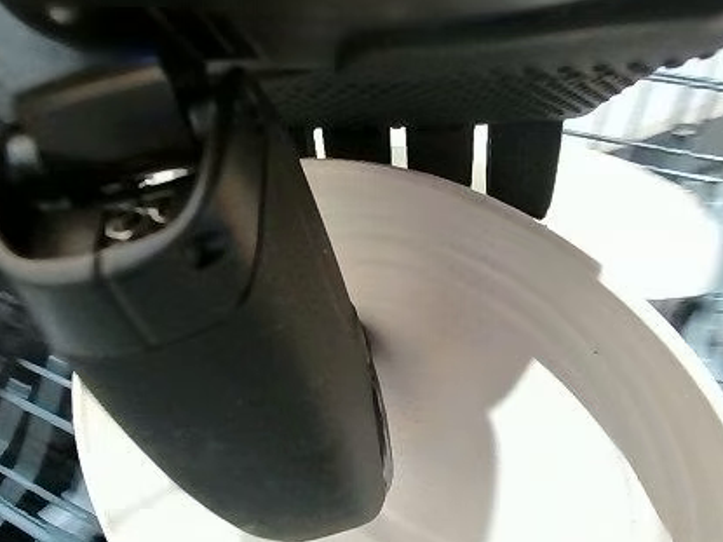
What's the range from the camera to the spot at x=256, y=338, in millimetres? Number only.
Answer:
59
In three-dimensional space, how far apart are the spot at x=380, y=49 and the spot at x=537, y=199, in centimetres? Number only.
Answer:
6.8
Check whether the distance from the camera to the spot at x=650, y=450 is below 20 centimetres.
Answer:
Yes.
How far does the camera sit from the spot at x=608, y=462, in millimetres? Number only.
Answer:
120
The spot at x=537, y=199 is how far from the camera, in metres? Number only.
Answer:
0.114
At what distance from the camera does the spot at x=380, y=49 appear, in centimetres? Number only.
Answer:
5.6
